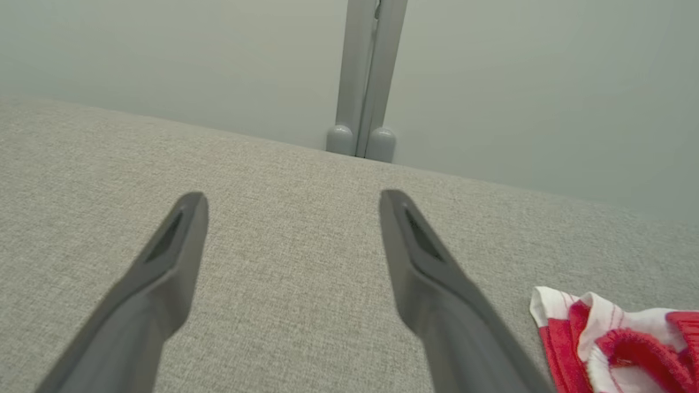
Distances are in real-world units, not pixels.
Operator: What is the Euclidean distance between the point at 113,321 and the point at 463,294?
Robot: about 0.060 meters
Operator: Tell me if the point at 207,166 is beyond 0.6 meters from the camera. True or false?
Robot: false
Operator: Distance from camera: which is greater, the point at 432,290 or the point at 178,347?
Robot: the point at 178,347
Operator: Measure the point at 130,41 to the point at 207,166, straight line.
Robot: about 0.436 meters
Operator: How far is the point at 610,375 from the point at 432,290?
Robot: about 0.155 meters
